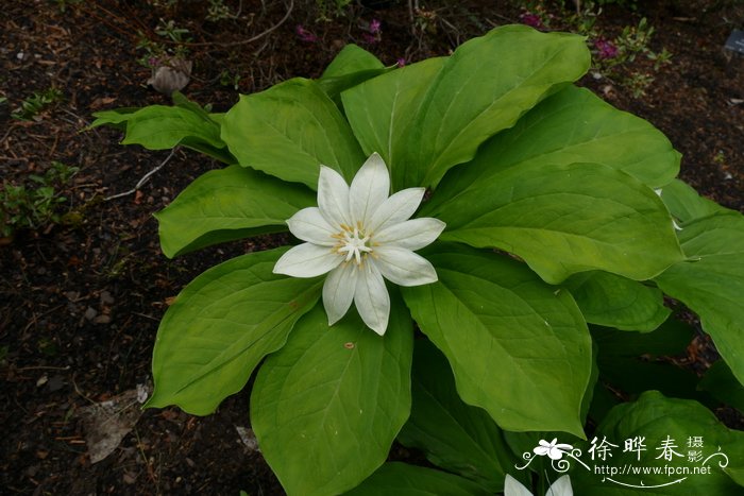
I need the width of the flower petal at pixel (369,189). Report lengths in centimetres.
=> About 3.7 cm across.
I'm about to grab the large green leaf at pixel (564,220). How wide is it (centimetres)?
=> 11.4 cm
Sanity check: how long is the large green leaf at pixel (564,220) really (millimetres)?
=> 241 mm or so.
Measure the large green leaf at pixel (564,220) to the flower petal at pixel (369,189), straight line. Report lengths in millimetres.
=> Around 193 mm, point to point.
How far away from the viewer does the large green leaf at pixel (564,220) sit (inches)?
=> Approximately 24.4 in.
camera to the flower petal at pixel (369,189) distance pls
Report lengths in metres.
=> Roughly 0.639 m from the viewpoint.
